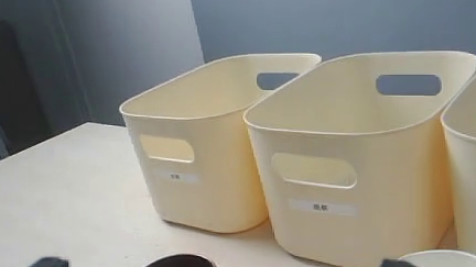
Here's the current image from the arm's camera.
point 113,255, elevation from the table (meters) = 0.000
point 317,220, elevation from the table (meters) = 0.054
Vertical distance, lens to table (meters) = 0.305
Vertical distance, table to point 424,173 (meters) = 0.096
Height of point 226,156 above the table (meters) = 0.098
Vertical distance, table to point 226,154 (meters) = 0.101
